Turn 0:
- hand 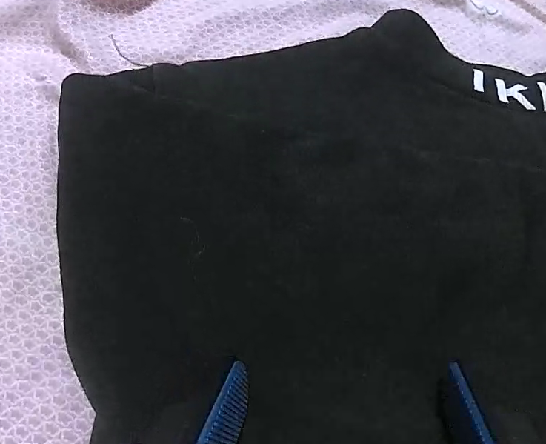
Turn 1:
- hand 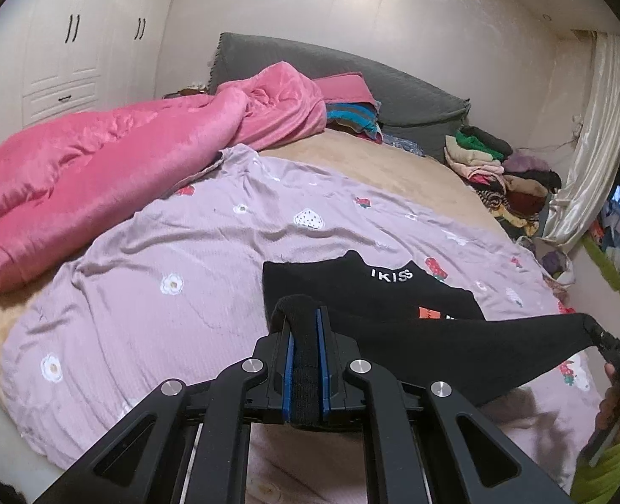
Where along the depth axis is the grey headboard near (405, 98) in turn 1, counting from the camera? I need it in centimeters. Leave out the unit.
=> 170.8
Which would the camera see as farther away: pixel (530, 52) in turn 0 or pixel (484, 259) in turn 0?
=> pixel (530, 52) in turn 0
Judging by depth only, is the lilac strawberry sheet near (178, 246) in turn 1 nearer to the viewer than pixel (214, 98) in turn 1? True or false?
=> true
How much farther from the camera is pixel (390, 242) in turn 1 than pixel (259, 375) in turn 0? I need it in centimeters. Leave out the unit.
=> 43.7
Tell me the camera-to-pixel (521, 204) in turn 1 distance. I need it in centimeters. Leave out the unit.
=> 146.5
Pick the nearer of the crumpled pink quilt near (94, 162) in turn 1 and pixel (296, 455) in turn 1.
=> pixel (296, 455) in turn 1
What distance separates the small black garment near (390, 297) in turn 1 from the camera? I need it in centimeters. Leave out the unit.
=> 39.1
